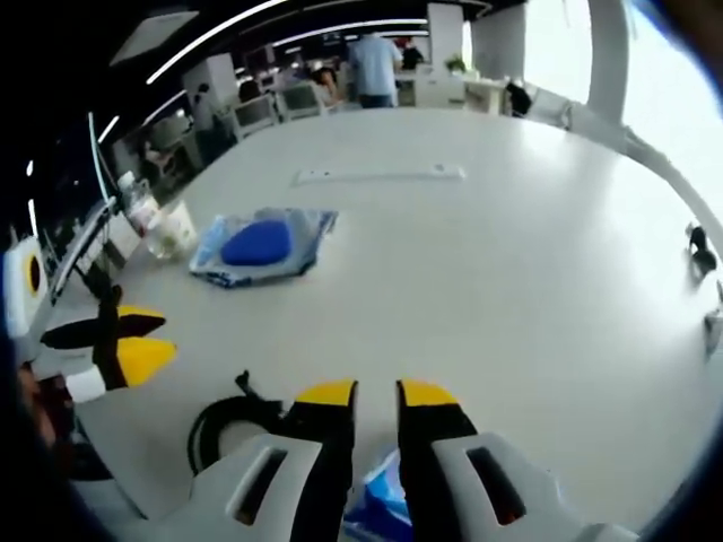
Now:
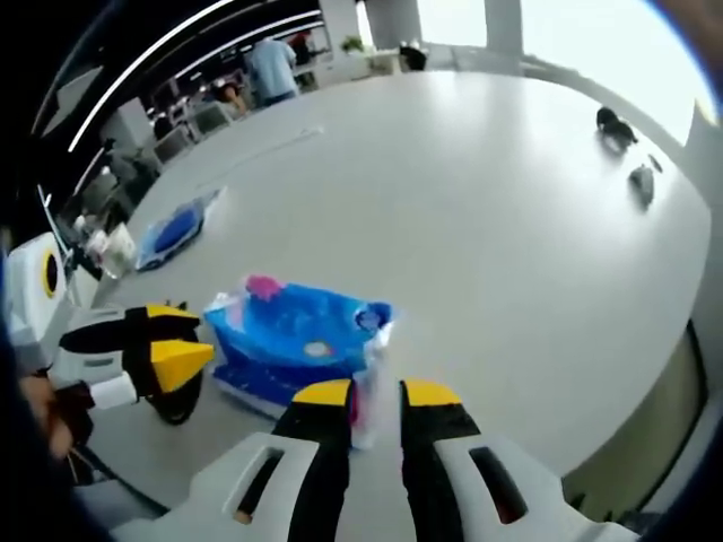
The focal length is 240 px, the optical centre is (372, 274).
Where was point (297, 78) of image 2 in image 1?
[397, 83]
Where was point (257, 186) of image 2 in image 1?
[389, 233]
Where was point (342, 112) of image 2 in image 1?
[480, 156]
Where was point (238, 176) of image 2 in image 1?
[356, 199]
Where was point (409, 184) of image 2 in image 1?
[573, 317]
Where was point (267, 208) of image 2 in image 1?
[411, 283]
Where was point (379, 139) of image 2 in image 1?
[536, 225]
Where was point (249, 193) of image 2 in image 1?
[378, 239]
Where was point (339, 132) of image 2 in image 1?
[487, 190]
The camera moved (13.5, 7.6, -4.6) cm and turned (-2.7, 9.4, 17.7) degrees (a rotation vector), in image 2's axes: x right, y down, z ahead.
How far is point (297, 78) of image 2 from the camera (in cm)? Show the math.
Same point in image 1: (397, 83)
Lens distortion: too large to triangulate
Depth ≈ 211.3 cm
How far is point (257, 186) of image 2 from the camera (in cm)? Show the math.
Same point in image 1: (389, 233)
Lens distortion: too large to triangulate
Depth ≈ 31.9 cm
